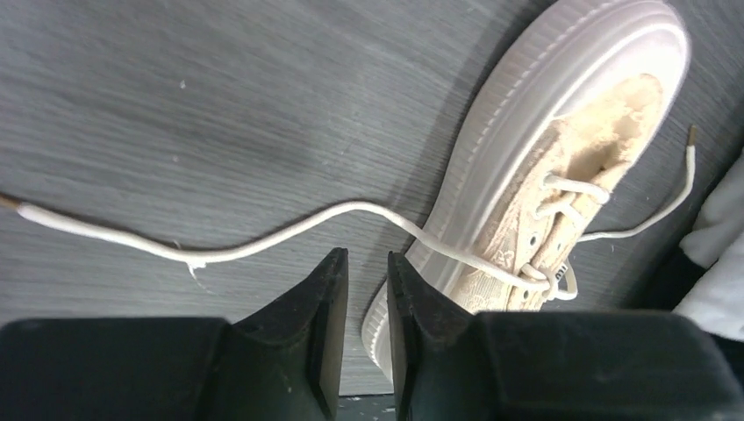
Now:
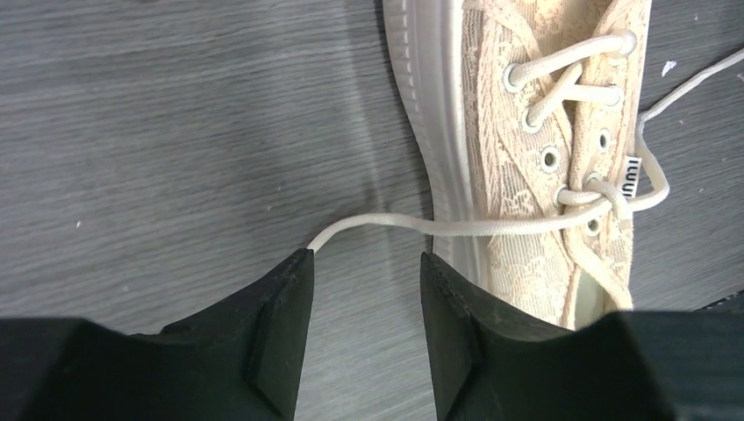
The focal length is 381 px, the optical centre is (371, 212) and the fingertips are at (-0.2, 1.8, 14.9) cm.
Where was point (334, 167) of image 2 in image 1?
[385, 161]
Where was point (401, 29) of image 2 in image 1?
[496, 105]
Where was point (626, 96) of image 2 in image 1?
[581, 226]
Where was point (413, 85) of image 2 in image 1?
[479, 144]
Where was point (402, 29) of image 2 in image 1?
[497, 105]
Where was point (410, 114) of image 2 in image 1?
[455, 157]
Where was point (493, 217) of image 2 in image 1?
[485, 258]
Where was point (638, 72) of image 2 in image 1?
[592, 215]
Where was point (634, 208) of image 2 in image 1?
[557, 295]
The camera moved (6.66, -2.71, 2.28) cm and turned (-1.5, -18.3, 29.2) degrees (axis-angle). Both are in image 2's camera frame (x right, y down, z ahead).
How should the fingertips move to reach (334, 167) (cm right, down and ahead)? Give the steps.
Match in image 1: (385, 161)
Lens distortion: small
Without the rotation = (385, 161) rotated by (1.5, 18.3, -29.2) degrees = (476, 116)
Parallax in x = 476 - 334 = 142 px
Pixels from centre = 476 - 371 = 105 px
Depth = (focal length * move right - pixels from centre * move ahead) / parallax = (381 * 6.66 - 105 * 2.28) / 142 = (2537.46 - 239.4) / 142 = 2298.06 / 142 = 16.2 cm
Right of the camera = (x - centre x) * depth / focal length = (334 - 371) * 16.2 / 381 = -1.6 cm
Down from the camera = (y - centre y) * depth / focal length = (167 - 212) * 16.2 / 381 = -1.9 cm
From the fingertips = (right, down, depth) - fingertips = (-1.6, -1.9, 16.2) - (-0.2, 1.8, 14.9) = (-1.4, -3.7, 1.3) cm
Between the fingers? no
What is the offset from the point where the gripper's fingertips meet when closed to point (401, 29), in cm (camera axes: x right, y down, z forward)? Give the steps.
Match in image 1: (496, 105)
Lens distortion: small
Without the rotation = (496, 105) rotated by (1.5, 18.3, -29.2) degrees = (560, -10)
Parallax in x = 560 - 401 = 159 px
Pixels from centre = 560 - 371 = 189 px
Depth = (focal length * move right - pixels from centre * move ahead) / parallax = (381 * 6.66 - 189 * 2.28) / 159 = (2537.46 - 430.92) / 159 = 2106.54 / 159 = 13.2 cm
Right of the camera = (x - centre x) * depth / focal length = (401 - 371) * 13.2 / 381 = 1.0 cm
Down from the camera = (y - centre y) * depth / focal length = (29 - 212) * 13.2 / 381 = -6.3 cm
From the fingertips = (right, down, depth) - fingertips = (1.0, -6.3, 13.2) - (-0.2, 1.8, 14.9) = (1.2, -8.1, -1.7) cm
Between the fingers? no
